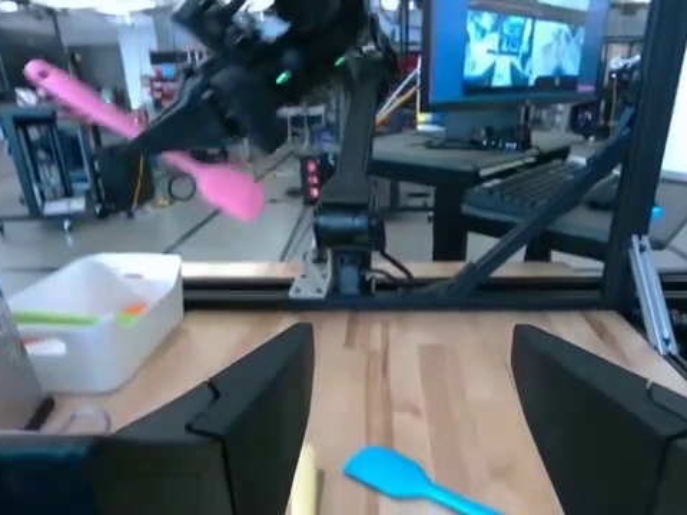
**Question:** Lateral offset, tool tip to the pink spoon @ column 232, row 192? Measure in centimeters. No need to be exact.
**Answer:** Left by 13 centimeters.

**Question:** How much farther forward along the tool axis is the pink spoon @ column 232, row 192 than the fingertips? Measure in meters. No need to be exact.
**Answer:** 0.31 meters.

